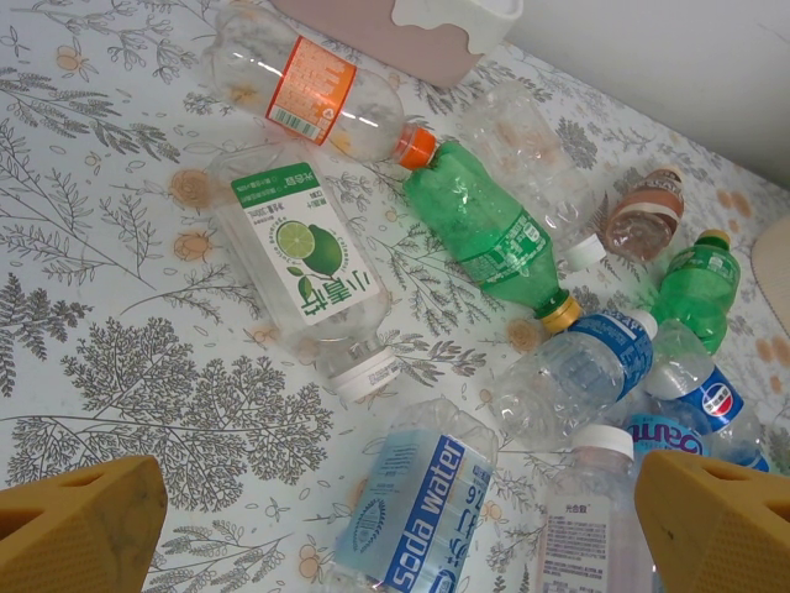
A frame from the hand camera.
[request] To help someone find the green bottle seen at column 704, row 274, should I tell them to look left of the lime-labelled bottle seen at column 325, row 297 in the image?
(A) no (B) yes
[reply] (A) no
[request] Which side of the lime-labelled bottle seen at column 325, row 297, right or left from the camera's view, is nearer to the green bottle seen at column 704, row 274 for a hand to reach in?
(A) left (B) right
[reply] (B) right
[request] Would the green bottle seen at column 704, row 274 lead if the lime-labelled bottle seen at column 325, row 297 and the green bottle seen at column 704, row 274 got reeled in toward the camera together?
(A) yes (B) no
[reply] (B) no
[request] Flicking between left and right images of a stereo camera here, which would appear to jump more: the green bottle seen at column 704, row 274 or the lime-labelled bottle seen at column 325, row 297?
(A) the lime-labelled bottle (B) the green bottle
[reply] (A) the lime-labelled bottle
